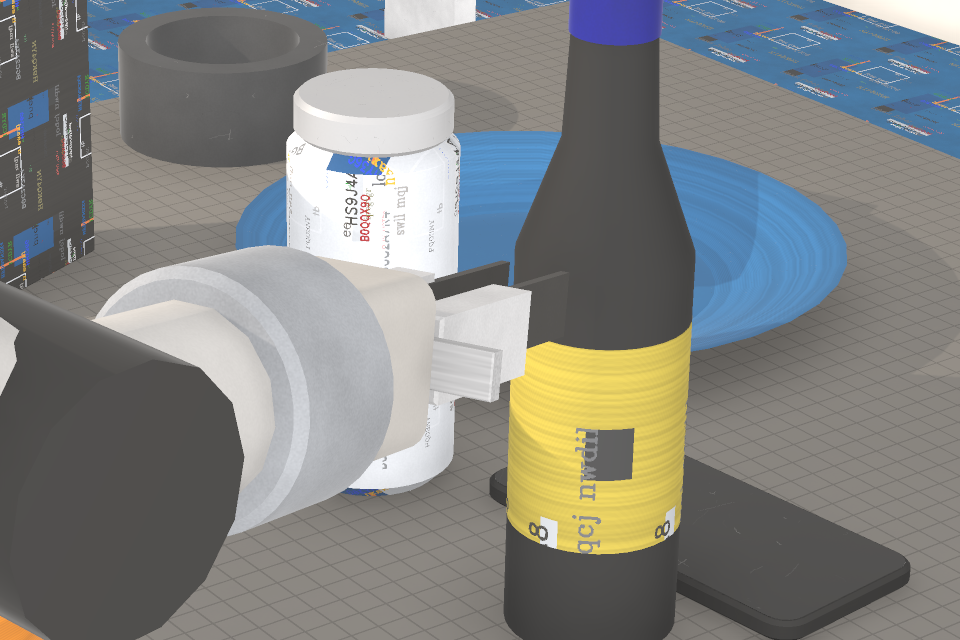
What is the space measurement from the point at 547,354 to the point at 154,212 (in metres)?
0.443

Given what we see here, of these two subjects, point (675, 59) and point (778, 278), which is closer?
point (778, 278)

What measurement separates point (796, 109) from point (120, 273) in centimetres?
40.1

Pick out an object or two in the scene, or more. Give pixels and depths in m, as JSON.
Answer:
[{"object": "bottle", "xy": [607, 357], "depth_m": 0.950}]

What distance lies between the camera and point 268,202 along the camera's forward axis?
1.314m

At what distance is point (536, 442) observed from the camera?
0.972m

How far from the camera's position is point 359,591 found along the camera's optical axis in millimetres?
1034

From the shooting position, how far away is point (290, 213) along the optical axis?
107.1cm

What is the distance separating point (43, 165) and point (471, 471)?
0.873 feet

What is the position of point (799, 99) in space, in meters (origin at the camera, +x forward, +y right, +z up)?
(1.527, 0.167, 0.115)

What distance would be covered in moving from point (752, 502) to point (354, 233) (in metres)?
0.180

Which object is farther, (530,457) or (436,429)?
(436,429)

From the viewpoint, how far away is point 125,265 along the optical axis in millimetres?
1301

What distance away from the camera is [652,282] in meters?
0.943

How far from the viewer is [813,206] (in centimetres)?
132.2

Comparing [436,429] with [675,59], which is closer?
[436,429]

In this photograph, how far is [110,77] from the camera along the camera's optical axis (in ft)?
13.184

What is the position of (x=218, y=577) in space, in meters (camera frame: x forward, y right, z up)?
(1.041, -0.093, -0.092)
